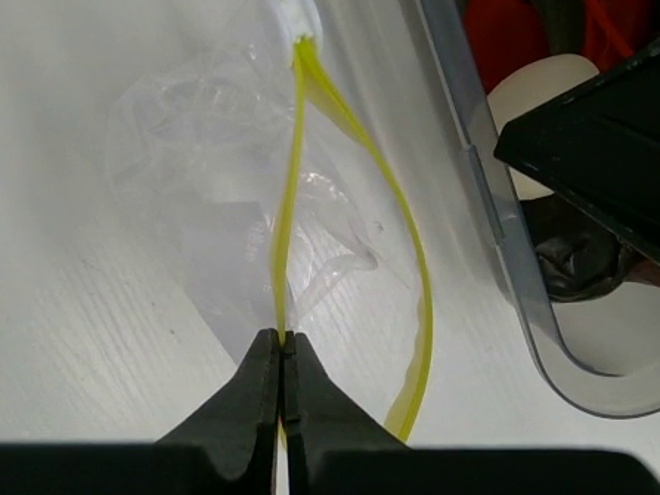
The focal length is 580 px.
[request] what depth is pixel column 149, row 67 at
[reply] Approximately 25.5 cm.
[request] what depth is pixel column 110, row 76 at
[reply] Approximately 25.2 cm.
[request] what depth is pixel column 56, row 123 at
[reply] Approximately 25.0 cm.
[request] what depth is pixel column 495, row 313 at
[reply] Approximately 30.0 cm.
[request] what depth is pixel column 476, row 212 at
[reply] Approximately 29.1 cm.
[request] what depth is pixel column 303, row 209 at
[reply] Approximately 27.2 cm.
